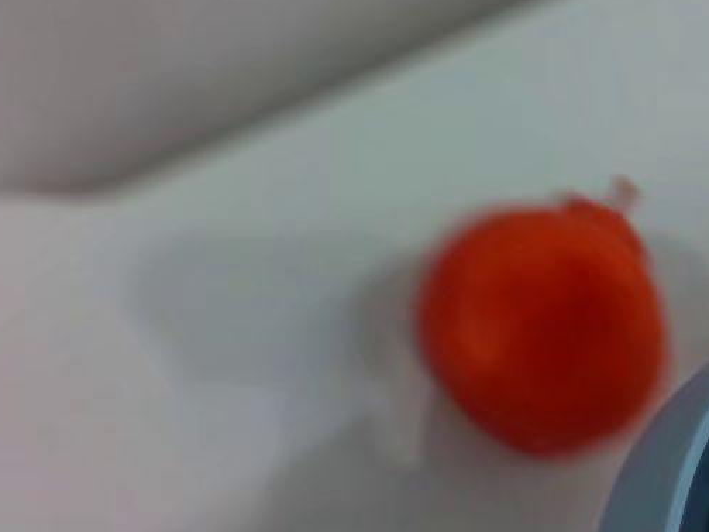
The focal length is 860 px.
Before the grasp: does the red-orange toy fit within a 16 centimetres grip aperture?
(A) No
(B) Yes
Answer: B
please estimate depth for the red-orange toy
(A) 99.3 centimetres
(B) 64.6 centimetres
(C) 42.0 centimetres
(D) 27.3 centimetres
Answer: D
